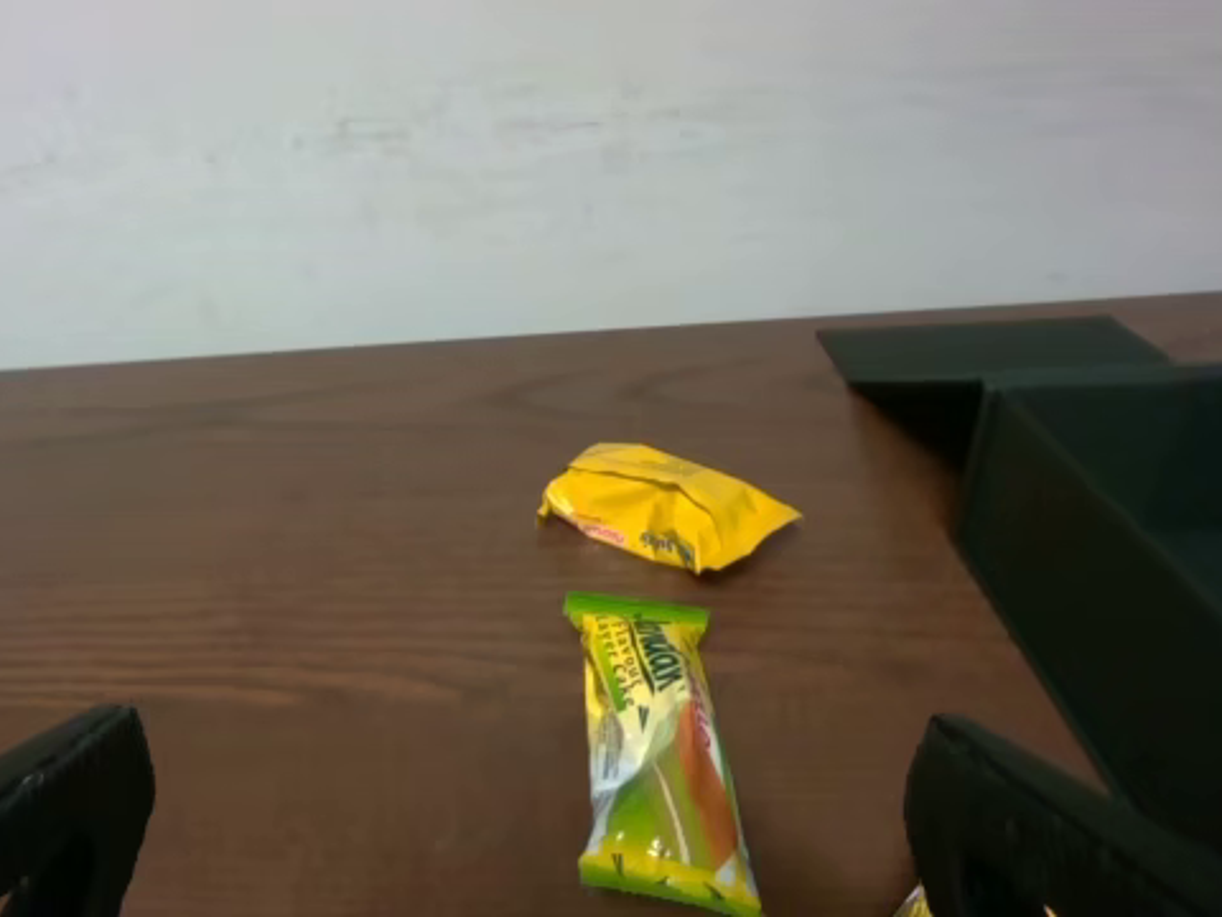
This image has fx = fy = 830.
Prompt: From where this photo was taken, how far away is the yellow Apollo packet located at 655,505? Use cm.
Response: Somewhere near 37.8 cm.

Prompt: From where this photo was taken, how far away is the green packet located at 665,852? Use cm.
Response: Somewhere near 23.9 cm.

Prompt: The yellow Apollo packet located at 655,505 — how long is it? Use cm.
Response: Estimated 9.6 cm.

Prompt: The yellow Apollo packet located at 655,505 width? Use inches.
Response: 1.9 in

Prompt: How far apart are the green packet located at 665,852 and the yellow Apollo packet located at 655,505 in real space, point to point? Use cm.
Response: I'd say 16.8 cm.

